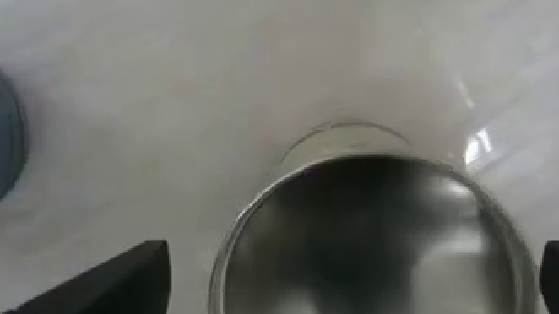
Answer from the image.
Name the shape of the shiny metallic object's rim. Round
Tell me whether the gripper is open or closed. Open
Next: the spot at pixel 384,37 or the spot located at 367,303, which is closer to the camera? spot located at 367,303
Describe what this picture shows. A shiny, round metallic object sits on a pale, glossy surface between dark gripper fingers, with part of a grey-blue object at the left edge.
